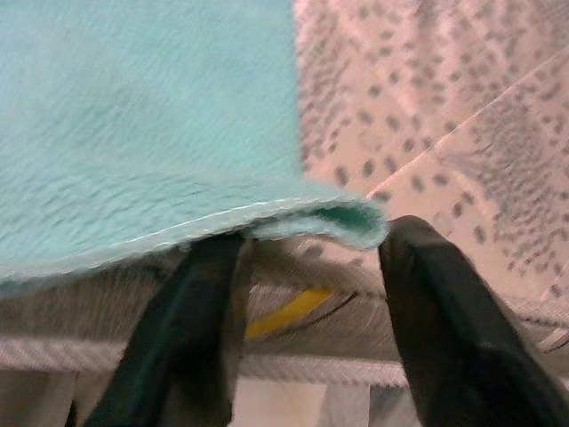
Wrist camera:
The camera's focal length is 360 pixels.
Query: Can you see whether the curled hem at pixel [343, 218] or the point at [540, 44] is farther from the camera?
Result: The point at [540, 44]
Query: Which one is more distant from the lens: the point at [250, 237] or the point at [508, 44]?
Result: The point at [508, 44]
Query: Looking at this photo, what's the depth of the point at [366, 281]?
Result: Approx. 138 mm
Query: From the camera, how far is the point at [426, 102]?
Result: Approx. 185 mm
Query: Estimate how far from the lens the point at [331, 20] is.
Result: Approx. 172 mm
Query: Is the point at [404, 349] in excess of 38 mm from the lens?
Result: Yes
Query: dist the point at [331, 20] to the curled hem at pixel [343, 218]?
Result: Approx. 114 mm
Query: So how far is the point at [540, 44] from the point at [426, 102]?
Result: Approx. 139 mm
